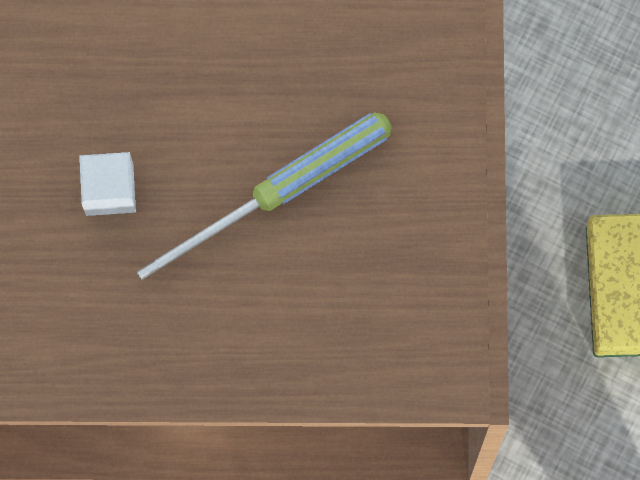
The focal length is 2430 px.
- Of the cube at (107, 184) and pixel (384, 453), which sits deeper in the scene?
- pixel (384, 453)
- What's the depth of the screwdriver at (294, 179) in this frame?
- 113.4 centimetres
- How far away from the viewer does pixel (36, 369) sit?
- 112.6 centimetres
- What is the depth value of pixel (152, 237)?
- 114.2 centimetres
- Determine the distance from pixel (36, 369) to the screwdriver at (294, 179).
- 14.9 centimetres
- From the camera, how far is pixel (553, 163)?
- 170.8 centimetres
